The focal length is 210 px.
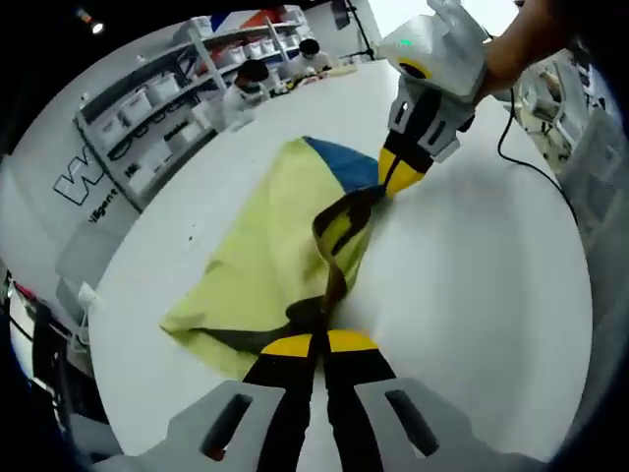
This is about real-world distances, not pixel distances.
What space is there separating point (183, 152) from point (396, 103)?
7.064ft

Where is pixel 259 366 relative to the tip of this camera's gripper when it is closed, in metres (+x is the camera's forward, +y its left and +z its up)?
(-0.055, 0.021, -0.001)

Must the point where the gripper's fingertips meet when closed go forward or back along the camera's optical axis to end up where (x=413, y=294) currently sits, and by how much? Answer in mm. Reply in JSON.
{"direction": "forward", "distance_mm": 29}

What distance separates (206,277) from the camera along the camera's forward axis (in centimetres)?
21.9

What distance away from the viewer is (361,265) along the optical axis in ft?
0.618

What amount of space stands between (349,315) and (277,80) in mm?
3398

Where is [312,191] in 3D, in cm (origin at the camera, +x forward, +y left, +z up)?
(24.5, 0.8, 5.2)

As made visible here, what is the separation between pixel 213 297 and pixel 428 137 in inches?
10.28

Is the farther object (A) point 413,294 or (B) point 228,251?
(B) point 228,251

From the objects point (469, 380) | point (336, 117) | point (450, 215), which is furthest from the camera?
point (336, 117)

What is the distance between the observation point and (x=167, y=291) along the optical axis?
0.259 m

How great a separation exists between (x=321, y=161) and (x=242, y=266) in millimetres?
172

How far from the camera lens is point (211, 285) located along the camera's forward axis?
20.5 cm

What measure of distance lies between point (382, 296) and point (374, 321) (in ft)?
0.072

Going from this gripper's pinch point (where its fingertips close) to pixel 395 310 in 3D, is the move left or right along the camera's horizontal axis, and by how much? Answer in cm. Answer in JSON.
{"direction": "right", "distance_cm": 6.4}

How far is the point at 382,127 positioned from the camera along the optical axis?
349 millimetres

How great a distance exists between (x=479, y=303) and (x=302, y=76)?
1883 millimetres

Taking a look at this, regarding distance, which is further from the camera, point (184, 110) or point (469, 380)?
point (184, 110)

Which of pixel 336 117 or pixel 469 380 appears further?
pixel 336 117

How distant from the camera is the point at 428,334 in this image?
0.422 ft

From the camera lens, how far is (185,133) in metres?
1.656

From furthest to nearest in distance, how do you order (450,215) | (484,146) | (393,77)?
(393,77)
(484,146)
(450,215)

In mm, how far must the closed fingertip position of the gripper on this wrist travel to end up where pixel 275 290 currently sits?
74

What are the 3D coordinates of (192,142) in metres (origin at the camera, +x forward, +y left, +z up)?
(1.690, 1.288, 0.949)

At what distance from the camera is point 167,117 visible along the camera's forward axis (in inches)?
68.96

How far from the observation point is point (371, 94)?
519mm

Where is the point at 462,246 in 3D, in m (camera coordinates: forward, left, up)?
(0.161, -0.133, -0.010)
